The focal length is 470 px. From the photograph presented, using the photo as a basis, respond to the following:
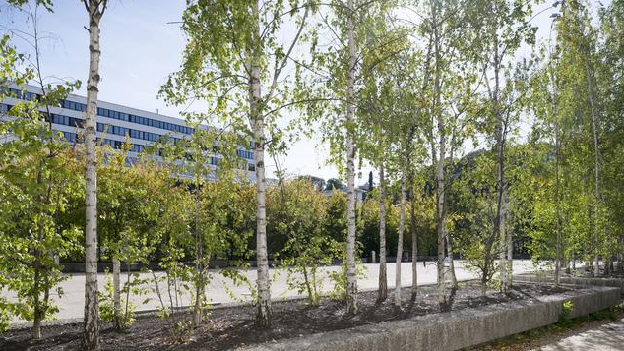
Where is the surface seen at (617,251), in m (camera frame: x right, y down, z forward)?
(12.09, 3.00, 18.78)

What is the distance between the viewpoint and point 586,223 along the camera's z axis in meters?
17.6

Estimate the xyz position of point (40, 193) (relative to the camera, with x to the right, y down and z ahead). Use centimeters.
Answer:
(-345, 23, 604)

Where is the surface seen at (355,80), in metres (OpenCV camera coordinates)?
(1.06, -2.30, 11.46)

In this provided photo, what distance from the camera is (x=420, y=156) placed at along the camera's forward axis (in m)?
12.6

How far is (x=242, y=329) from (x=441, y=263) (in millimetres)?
4883

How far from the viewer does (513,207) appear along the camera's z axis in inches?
690

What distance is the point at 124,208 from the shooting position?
851cm

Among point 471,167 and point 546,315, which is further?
point 471,167

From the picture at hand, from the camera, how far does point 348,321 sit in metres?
9.22

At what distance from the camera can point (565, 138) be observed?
18.9 meters

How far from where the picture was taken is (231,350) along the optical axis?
5.85 m

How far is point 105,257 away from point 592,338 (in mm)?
9866

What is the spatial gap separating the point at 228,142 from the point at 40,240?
3260 mm

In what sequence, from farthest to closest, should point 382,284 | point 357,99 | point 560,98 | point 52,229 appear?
point 560,98, point 382,284, point 357,99, point 52,229

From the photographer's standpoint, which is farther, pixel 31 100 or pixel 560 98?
pixel 560 98

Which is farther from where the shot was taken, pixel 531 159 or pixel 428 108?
pixel 531 159

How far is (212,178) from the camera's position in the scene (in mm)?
10109

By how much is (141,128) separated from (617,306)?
229 feet

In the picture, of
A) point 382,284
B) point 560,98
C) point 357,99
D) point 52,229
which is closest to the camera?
point 52,229

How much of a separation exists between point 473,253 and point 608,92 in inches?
440

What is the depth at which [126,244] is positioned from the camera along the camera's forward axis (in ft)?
24.5

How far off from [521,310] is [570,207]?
27.9 feet
